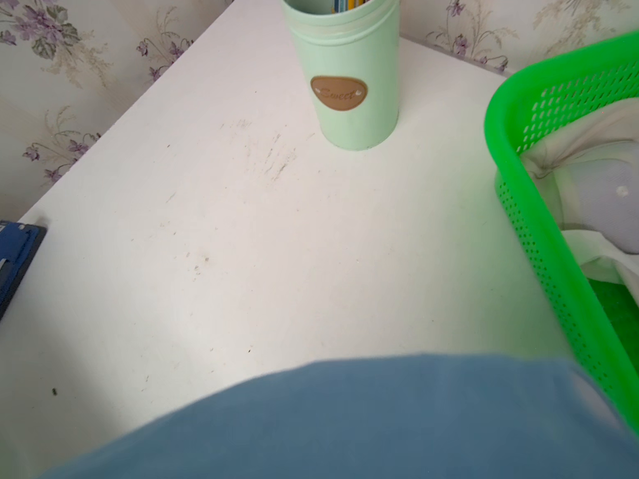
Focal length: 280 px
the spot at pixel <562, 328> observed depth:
23.0 cm
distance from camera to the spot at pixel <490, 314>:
25.5 cm
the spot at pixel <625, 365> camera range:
14.5 cm
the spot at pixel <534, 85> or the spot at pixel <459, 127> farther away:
The spot at pixel <459, 127>
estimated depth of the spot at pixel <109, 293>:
37.0 cm
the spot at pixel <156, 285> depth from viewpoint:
35.7 cm
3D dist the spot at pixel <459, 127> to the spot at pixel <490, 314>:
20.8 cm
